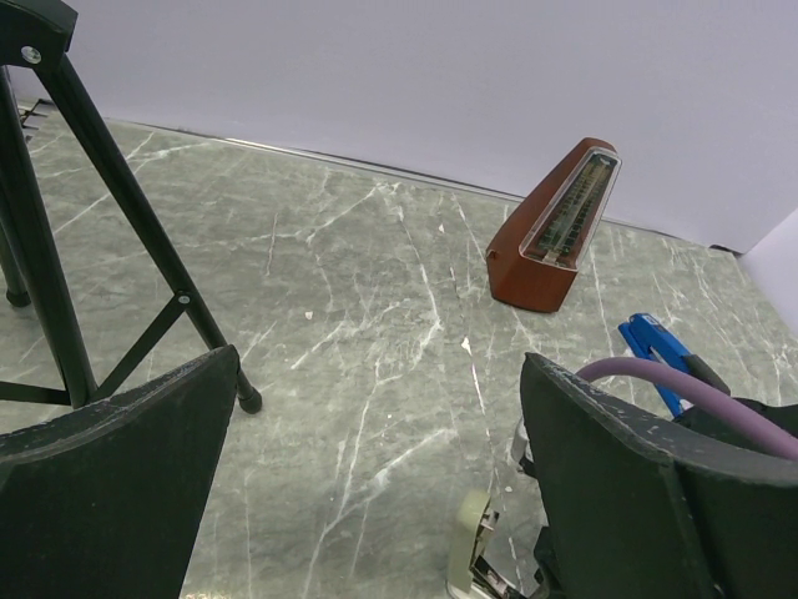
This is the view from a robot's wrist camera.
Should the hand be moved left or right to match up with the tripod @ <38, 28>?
left

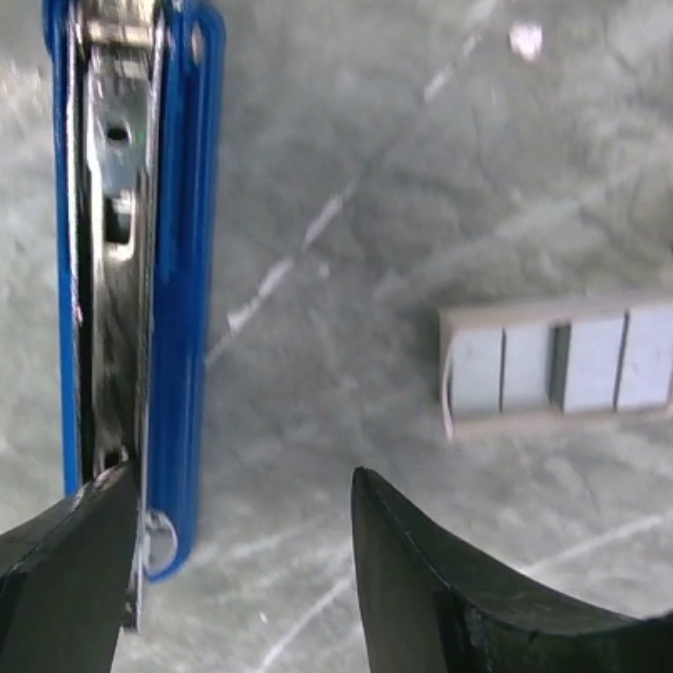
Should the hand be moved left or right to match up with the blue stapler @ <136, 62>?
left

